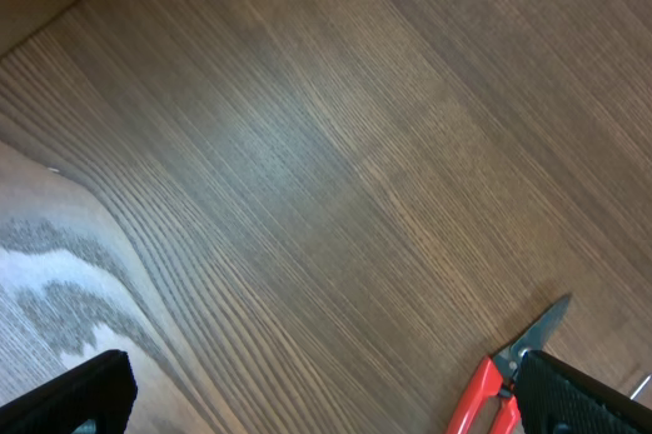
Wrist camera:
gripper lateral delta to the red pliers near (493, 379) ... 12.6 cm right
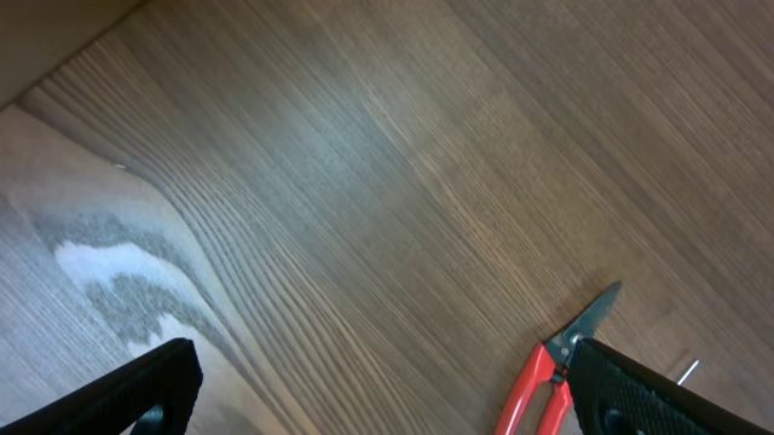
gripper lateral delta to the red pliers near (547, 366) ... 12.5 cm right
